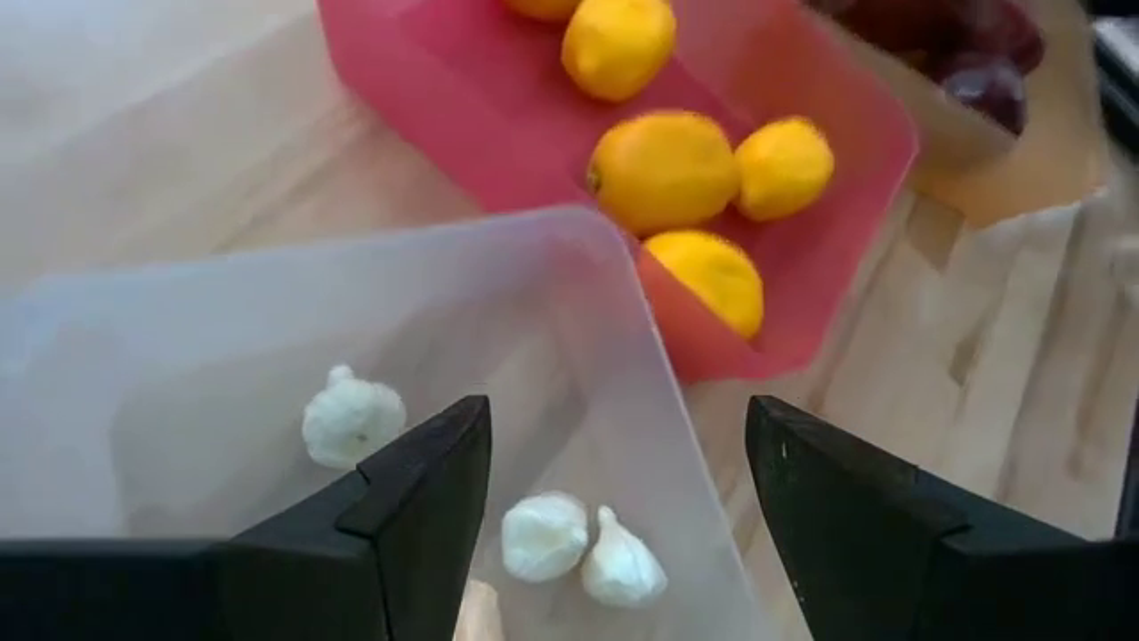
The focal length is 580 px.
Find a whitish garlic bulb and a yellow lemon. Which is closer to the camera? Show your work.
Whitish garlic bulb: at (623, 572), depth ≈ 21.4 cm
Yellow lemon: at (785, 157), depth ≈ 28.8 cm
Comparison: 21.4 < 28.8
Closer to the camera: whitish garlic bulb
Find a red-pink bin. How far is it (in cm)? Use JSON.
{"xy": [492, 121], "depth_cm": 21.0}
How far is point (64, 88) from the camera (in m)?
0.22
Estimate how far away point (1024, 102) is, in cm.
35.4
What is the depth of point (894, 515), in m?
0.07
